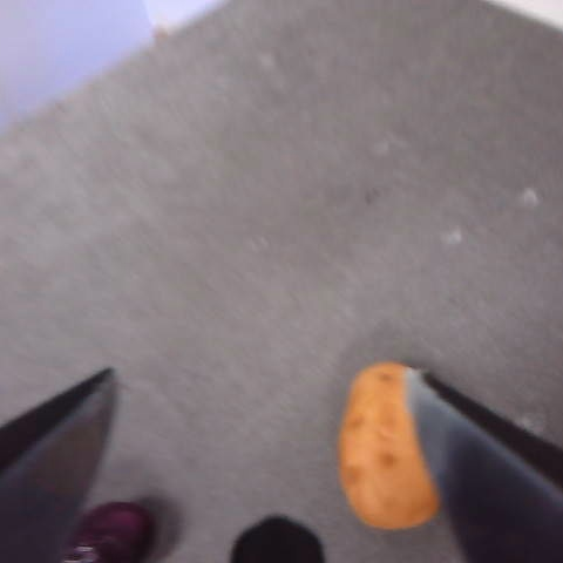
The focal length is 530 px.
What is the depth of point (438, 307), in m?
0.378
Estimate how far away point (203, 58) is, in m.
0.574
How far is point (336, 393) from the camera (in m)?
0.355
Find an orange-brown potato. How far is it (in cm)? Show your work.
Position in the image: (385, 450)
Edges: (362, 369), (398, 528)
Apparent size = sqrt((398 - 362)^2 + (528 - 369)^2) = 163 px
Actual size ≈ 8.6 cm
Distance = focal length * actual size / apparent size = 530 * 8.6 / 163 = 28.0 cm
